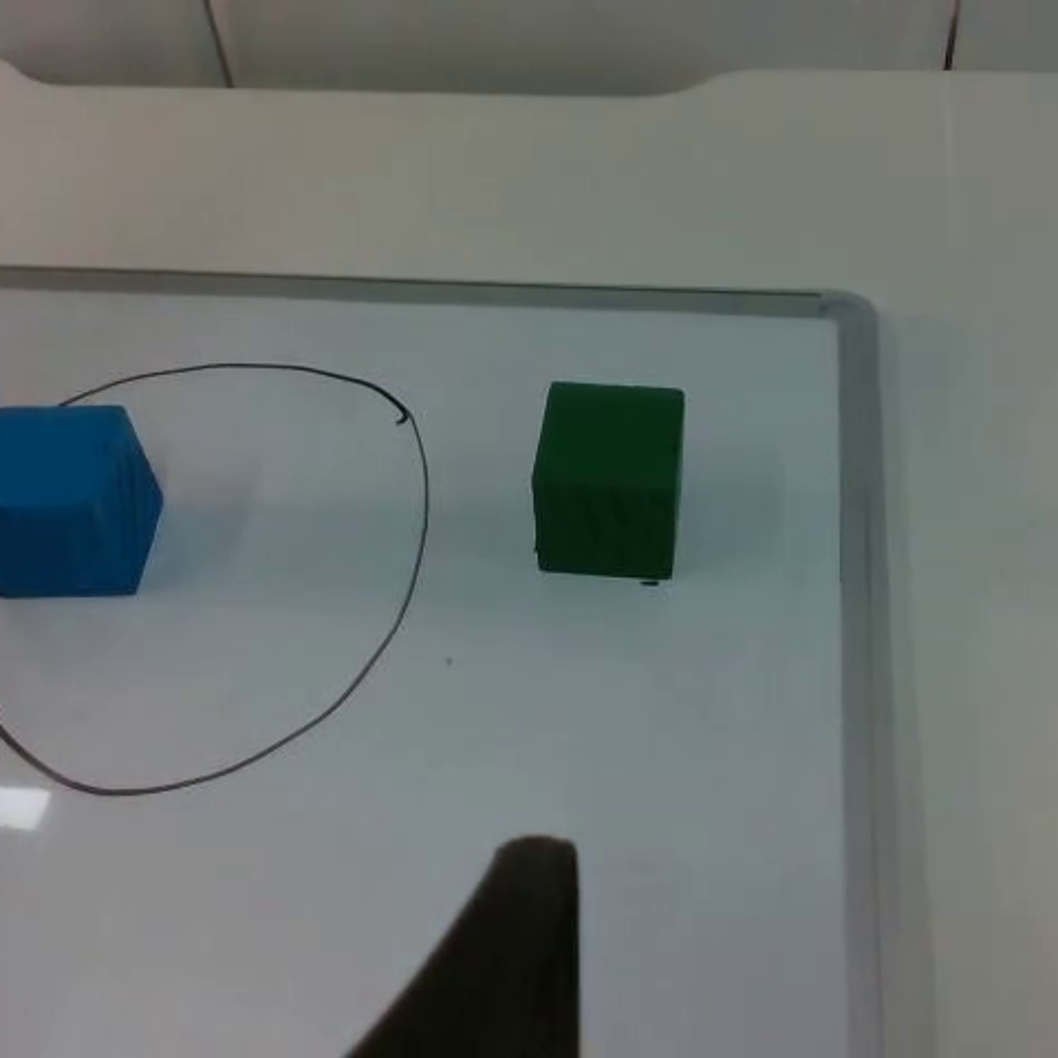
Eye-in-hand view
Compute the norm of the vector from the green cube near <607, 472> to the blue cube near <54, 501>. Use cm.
My estimate is 18.2 centimetres.
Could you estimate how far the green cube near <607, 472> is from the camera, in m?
0.451 metres from the camera.
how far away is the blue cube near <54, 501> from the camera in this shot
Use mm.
Roughly 445 millimetres.
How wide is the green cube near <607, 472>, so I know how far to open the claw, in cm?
About 4.9 centimetres, judging by the image.
